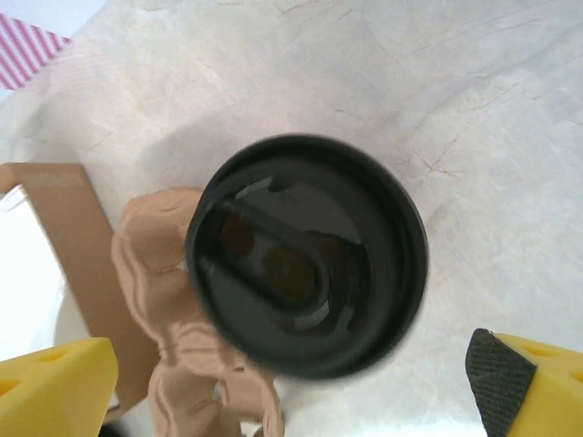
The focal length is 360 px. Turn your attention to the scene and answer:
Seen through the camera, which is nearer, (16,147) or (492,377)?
(492,377)

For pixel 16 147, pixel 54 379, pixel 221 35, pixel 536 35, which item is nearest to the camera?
pixel 54 379

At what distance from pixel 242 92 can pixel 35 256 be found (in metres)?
0.22

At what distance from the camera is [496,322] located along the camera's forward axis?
0.20 m

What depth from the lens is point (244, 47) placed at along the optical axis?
24.3 cm

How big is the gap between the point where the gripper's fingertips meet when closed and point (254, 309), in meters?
0.03

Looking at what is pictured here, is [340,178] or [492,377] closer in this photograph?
[492,377]

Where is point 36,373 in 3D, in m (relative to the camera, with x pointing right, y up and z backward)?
(-0.050, -0.031, -0.070)

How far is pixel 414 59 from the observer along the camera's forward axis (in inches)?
7.99

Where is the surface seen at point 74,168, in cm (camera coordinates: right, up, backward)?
(-18.4, 4.4, -30.6)

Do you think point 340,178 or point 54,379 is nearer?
point 54,379

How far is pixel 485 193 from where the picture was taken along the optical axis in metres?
0.20

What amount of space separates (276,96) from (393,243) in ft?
0.54

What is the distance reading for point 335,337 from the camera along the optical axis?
11.1 centimetres

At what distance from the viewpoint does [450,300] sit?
0.693ft

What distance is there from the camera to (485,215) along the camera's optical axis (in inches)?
7.82

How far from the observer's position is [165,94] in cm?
27.3

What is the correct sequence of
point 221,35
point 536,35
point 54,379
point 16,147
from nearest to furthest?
point 54,379 → point 536,35 → point 221,35 → point 16,147

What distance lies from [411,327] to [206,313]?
0.238 ft

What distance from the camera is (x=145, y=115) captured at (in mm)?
283

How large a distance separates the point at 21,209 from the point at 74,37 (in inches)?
6.01

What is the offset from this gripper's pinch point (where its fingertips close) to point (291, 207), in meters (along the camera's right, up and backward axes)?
(0.000, 0.039, -0.017)

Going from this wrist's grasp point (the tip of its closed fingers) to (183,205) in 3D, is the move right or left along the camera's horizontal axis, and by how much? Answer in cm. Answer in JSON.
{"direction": "left", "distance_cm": 6.7}

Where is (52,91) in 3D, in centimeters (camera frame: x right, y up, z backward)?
(-21.3, 11.6, -32.1)

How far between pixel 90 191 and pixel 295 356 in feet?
0.88

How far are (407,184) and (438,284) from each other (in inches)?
2.47

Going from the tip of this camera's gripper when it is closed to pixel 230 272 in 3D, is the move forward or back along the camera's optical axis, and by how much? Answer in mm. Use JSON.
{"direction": "forward", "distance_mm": 31}
